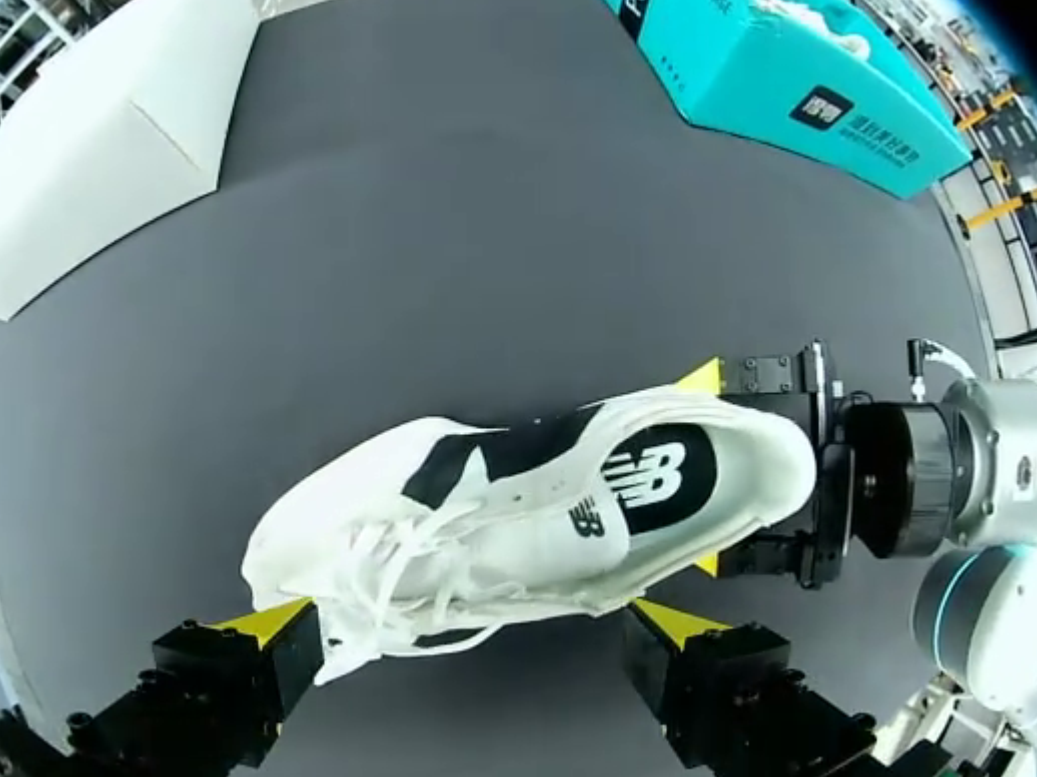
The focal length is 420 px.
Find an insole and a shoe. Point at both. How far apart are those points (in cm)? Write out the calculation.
Insole: pixel (661, 475), depth ≈ 21.0 cm
Shoe: pixel (447, 525), depth ≈ 17.6 cm
Offset in the image plane ≈ 11.3 cm
Depth offset = 21.0 - 17.6 = 3.4 cm
Total distance = sqrt(offset in the image plane^2 + depth offset^2) = sqrt(11.3^2 + 3.4^2) = 11.8 cm
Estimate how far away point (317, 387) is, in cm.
25.2
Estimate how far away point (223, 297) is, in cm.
25.4
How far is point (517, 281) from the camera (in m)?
0.25
